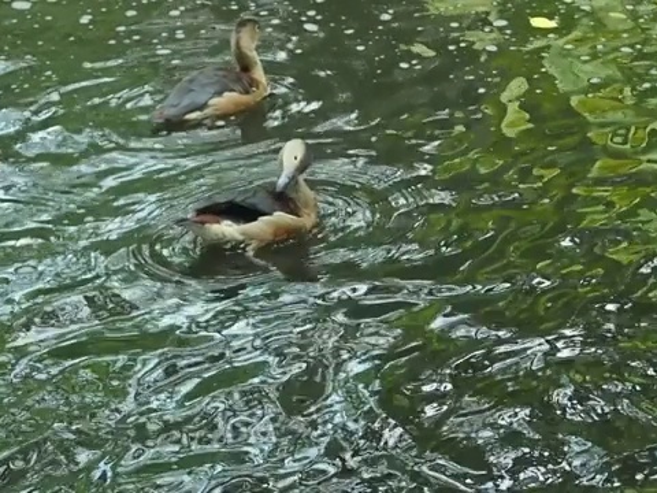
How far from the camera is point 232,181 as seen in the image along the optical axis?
6691 mm

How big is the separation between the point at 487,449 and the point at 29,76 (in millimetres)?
4963

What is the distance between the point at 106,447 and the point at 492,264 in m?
2.06

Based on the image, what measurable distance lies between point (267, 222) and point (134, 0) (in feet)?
14.2

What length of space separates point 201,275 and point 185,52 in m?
3.31

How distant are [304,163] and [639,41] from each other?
10.8ft

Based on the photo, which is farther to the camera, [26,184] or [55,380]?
[26,184]

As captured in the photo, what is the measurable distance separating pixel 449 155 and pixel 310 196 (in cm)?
107

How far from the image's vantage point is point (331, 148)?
7.07m

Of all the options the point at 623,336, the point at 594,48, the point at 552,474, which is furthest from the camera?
the point at 594,48

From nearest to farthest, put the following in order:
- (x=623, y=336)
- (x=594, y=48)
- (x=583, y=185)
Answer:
(x=623, y=336), (x=583, y=185), (x=594, y=48)

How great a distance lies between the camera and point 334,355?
5.11 meters

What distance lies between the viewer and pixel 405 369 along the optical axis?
197 inches

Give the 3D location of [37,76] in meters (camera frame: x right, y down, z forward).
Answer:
(-1.95, -1.14, 8.28)

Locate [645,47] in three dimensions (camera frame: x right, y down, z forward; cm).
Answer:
(214, -135, 837)

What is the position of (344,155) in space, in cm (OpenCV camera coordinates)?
(9, -51, 697)

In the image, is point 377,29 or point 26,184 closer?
point 26,184

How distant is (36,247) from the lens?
6.08 meters

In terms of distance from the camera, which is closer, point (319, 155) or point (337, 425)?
point (337, 425)

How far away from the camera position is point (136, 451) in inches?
179

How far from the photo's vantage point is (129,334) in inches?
209

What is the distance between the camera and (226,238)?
590 cm

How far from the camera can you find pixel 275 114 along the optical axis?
772cm
